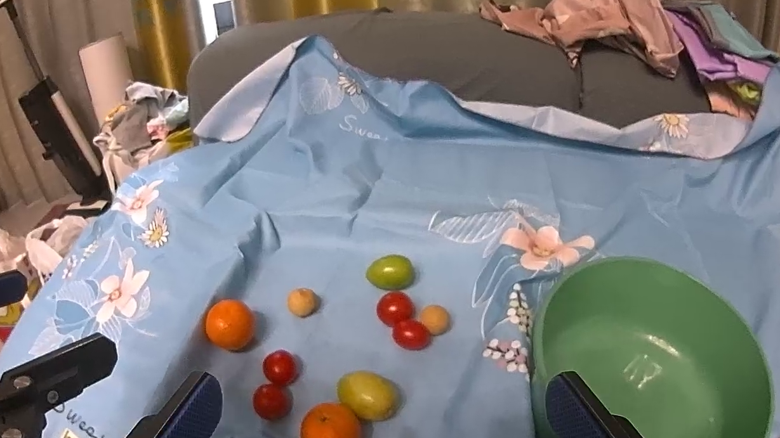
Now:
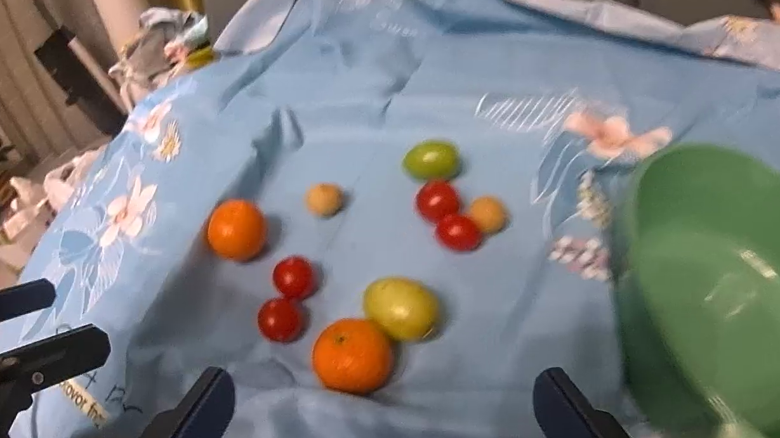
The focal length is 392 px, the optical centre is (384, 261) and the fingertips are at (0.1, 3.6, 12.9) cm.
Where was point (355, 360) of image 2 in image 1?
[335, 434]
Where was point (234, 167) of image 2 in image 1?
[223, 267]
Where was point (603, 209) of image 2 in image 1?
[525, 316]
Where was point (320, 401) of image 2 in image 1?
out of view
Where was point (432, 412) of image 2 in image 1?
out of view
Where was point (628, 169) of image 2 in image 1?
[552, 277]
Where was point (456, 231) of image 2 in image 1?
[409, 333]
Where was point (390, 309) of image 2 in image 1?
[359, 396]
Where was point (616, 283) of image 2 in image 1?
[531, 375]
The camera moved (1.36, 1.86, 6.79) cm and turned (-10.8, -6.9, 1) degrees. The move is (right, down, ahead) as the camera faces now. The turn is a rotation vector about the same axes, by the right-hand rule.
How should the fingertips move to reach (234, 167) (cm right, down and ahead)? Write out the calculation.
Match in image 1: (223, 267)
Lens distortion: small
With the camera's turn undone = (223, 267) rotated by (10.8, 6.9, -1) degrees = (274, 196)
Parallax in x = 274 - 234 = 40 px
Pixels from centre = 274 - 384 = -110 px
Depth = (focal length * move right - pixels from centre * move ahead) / parallax = (392 * 1.36 - (-110) * 6.79) / 40 = (533.12 - (-746.9)) / 40 = 1280.02 / 40 = 32.0 cm
Right of the camera: about -13.2 cm
Down from the camera: about -8.3 cm
From the fingertips = (right, down, depth) - fingertips = (-13.2, -8.3, 32.0) - (0.1, 3.6, 12.9) = (-13.3, -11.9, 19.1) cm
Would closing now pinch that exact spot? no
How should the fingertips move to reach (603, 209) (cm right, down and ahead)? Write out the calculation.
Match in image 1: (525, 316)
Lens distortion: too large to triangulate
Estimated depth: about 22.3 cm
Right of the camera: about 14.1 cm
Down from the camera: about -3.4 cm
From the fingertips = (right, down, depth) - fingertips = (14.1, -3.4, 22.3) - (0.1, 3.6, 12.9) = (14.0, -7.0, 9.4) cm
Would closing now pinch that exact spot? no
